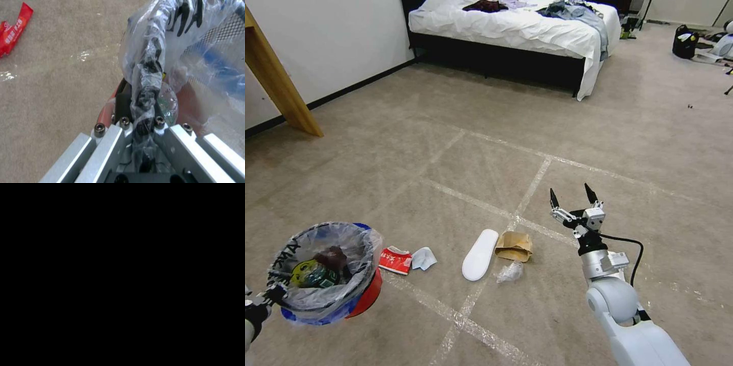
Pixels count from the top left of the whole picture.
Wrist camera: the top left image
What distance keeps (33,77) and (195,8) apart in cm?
52.3

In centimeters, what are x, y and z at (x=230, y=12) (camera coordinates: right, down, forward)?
(10.9, -6.0, 12.9)

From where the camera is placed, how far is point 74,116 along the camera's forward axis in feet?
1.507

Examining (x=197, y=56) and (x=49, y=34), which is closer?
(x=197, y=56)

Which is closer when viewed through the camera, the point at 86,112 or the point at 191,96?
the point at 191,96

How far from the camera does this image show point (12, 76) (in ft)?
1.429

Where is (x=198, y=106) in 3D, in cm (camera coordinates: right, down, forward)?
(11.3, 1.8, 19.0)

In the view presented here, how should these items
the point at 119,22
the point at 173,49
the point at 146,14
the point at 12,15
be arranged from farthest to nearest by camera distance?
the point at 119,22, the point at 12,15, the point at 173,49, the point at 146,14

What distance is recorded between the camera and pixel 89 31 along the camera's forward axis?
1.992 ft

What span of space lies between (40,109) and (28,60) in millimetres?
158

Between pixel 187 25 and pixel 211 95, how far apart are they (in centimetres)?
10.4

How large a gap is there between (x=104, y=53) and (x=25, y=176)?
1.449 ft

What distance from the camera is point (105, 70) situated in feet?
1.854

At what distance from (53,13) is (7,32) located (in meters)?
0.198

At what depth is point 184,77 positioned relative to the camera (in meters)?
0.185

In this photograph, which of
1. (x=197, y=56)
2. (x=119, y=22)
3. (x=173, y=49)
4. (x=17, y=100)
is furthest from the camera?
(x=119, y=22)

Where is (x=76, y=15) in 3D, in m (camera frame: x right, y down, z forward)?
(-0.229, -0.279, 0.615)

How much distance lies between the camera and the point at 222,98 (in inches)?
6.95

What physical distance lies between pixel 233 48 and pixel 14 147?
0.539 meters

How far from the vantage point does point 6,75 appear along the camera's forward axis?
0.431 metres

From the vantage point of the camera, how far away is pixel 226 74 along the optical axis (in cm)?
16.8

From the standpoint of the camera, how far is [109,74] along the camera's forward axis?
0.564 m

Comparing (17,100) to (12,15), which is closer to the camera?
(17,100)
